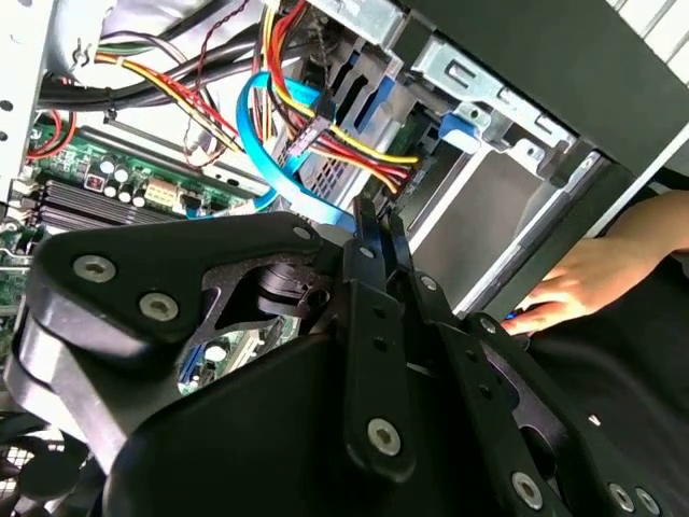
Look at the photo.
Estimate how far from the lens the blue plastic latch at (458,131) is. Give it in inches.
6.5 in

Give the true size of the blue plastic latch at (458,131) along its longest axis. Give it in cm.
1.8 cm

